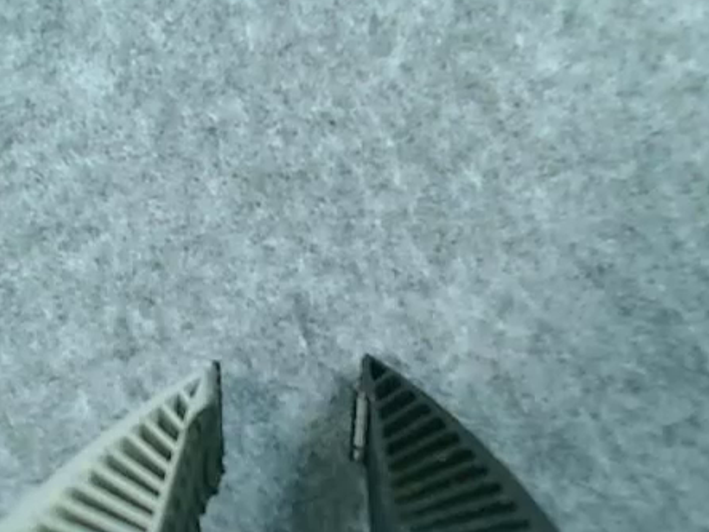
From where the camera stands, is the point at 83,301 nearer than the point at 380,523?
No

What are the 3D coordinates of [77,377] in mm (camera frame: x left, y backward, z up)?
(56, -141, -22)

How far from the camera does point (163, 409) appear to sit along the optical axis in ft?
0.348

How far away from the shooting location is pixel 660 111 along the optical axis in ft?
0.482

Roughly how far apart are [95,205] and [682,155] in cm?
11.7

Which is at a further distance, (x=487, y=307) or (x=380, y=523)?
(x=487, y=307)

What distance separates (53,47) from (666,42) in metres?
0.123

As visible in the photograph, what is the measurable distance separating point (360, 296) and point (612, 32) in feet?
0.236

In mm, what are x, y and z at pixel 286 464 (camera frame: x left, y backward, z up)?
(13, -141, -39)

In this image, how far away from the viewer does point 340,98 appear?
146 millimetres

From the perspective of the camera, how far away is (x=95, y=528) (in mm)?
84

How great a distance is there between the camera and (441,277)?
144mm

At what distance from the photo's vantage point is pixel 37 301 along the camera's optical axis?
0.142 m

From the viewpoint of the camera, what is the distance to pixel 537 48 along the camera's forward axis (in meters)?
0.148

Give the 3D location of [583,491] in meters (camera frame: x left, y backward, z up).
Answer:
(-0.044, -0.141, -0.043)

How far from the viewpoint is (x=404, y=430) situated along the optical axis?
0.349 feet

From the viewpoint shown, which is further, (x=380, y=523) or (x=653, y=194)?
(x=653, y=194)

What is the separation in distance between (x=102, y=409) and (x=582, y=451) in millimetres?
94

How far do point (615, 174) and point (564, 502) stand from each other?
0.210ft

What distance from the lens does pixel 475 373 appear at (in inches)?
5.61

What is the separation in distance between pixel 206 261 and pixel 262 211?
15 mm
